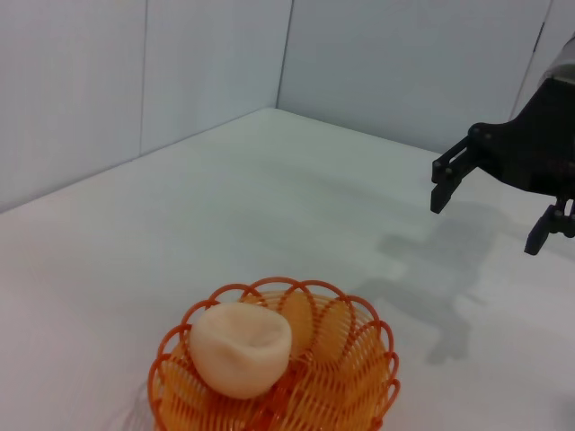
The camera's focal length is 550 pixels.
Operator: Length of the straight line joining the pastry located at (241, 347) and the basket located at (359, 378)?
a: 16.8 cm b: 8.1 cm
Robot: b: 8.1 cm
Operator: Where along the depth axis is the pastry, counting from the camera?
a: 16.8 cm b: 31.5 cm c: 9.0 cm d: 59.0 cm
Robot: b: 31.5 cm
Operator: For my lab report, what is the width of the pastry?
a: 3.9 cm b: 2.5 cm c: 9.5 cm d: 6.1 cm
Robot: d: 6.1 cm
